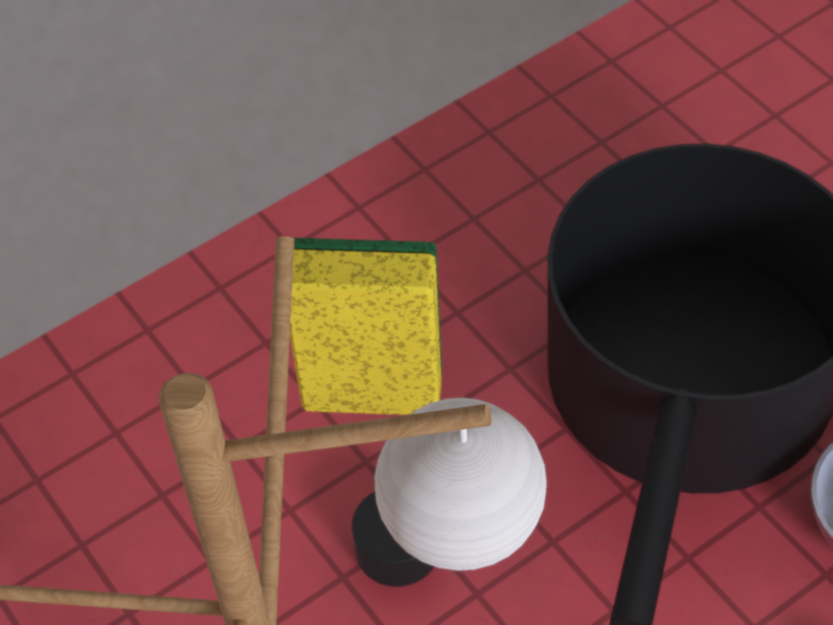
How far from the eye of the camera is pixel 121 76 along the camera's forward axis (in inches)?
99.46

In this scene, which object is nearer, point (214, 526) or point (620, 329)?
point (214, 526)

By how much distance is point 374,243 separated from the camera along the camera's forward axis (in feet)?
2.458

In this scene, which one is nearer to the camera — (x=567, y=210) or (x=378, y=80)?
(x=567, y=210)

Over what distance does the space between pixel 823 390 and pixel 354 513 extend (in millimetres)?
296

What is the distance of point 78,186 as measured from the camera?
240.0 centimetres

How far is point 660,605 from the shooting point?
3.365 feet

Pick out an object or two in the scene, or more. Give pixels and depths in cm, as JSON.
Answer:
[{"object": "ball", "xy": [462, 491], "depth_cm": 52.5}]

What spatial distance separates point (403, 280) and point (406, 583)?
35.1 centimetres

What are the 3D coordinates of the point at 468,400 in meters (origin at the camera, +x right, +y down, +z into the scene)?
(0.017, 0.029, 0.548)

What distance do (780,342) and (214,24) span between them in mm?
1626

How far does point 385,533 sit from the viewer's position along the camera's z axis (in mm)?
1025

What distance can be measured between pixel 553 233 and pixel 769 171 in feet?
0.506

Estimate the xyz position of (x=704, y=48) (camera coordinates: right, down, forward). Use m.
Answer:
(0.225, -0.206, 1.303)

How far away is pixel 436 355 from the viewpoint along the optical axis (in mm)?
778

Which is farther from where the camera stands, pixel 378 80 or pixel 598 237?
pixel 378 80

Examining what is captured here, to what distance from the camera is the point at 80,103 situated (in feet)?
8.191

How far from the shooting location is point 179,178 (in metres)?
2.402
